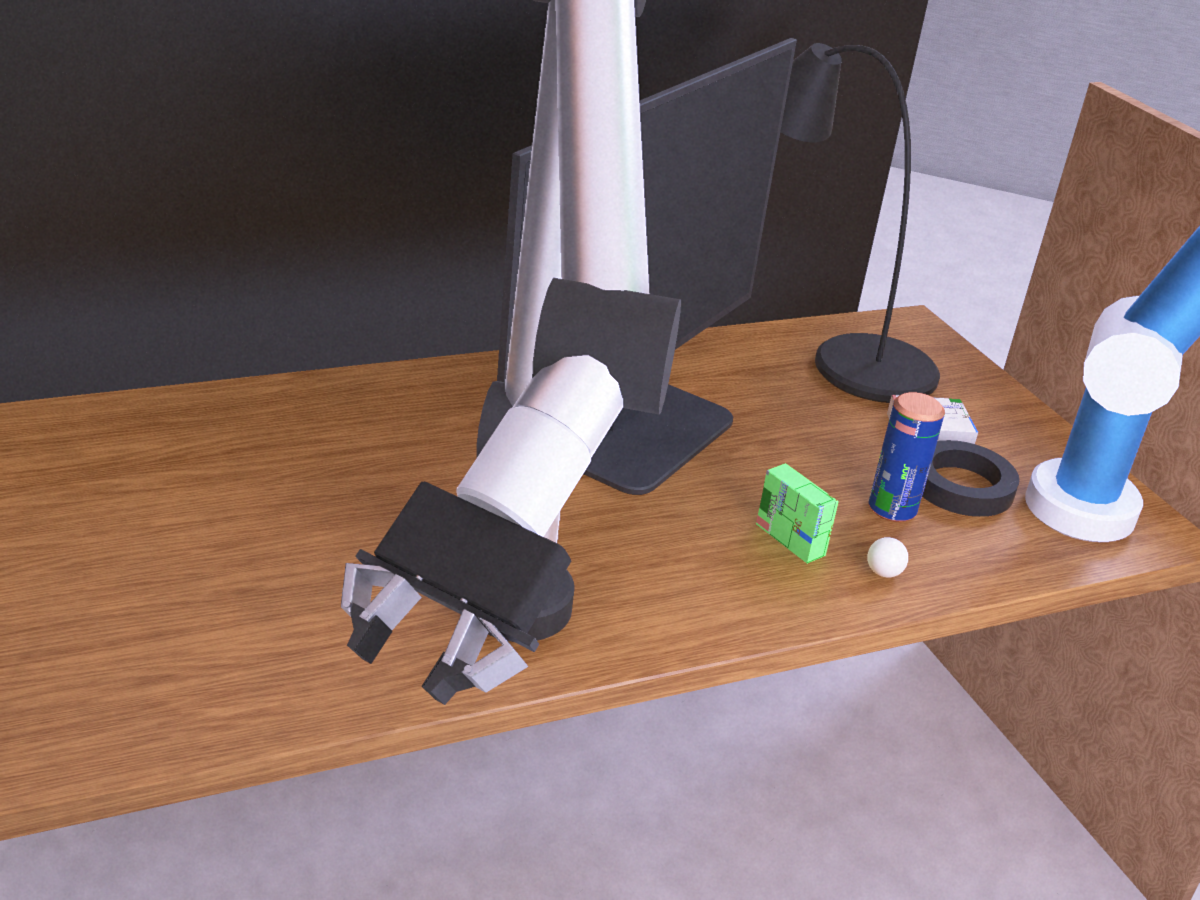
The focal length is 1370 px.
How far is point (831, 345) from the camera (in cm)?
174.2
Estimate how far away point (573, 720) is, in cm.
210.9
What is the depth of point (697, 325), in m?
1.592
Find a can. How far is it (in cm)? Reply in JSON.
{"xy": [906, 456], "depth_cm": 140.6}
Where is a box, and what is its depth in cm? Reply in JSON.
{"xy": [796, 513], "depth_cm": 136.8}
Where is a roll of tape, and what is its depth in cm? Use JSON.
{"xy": [970, 496], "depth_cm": 146.7}
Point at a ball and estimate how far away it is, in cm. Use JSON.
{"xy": [887, 557], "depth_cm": 134.5}
